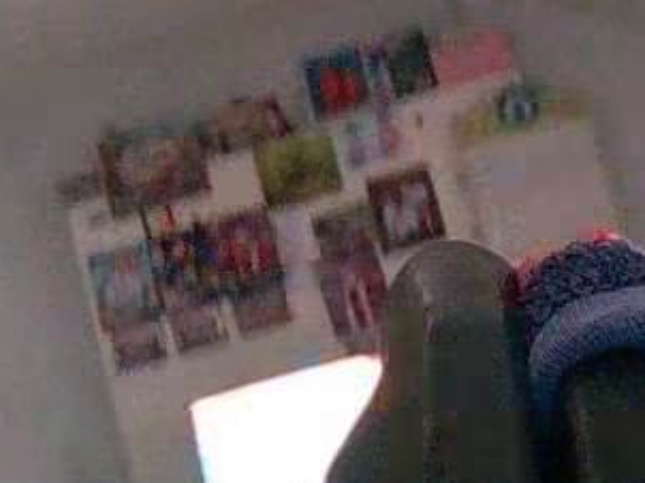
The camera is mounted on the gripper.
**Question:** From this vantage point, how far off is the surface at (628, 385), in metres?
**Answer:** About 0.063 metres

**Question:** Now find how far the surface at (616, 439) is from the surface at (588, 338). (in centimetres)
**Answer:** About 0.9 centimetres

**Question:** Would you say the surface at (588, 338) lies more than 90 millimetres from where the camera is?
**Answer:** Nope

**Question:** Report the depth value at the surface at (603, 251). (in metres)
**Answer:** About 0.076 metres

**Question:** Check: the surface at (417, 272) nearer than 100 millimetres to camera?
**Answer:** Yep

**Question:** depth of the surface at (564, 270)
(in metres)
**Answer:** About 0.076 metres

